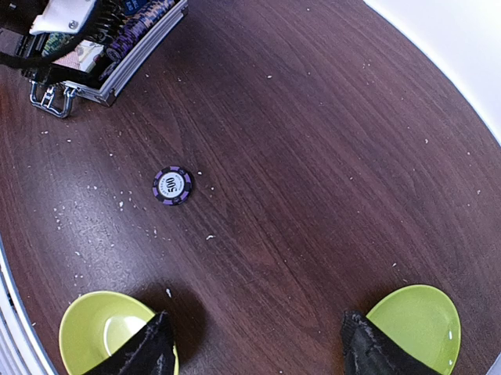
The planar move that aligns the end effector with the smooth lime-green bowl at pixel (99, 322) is 0.151 metres to the left and 0.115 metres down.
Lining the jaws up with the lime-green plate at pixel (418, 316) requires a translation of 0.177 metres to the right and 0.135 metres down.
